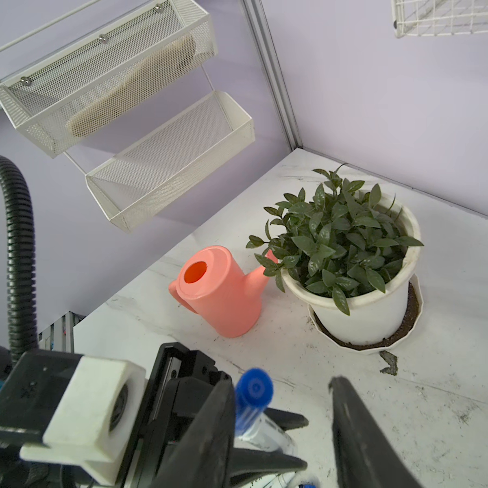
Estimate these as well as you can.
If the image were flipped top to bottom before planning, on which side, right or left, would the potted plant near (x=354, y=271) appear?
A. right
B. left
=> A. right
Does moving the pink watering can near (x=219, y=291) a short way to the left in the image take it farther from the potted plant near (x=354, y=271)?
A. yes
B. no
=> A. yes
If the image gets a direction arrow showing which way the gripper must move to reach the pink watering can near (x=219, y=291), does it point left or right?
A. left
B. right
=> A. left
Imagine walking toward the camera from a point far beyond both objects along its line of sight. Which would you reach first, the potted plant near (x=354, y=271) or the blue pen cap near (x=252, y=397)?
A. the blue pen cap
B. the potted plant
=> B. the potted plant
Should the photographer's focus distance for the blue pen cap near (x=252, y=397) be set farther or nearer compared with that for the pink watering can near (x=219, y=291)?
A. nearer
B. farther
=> A. nearer
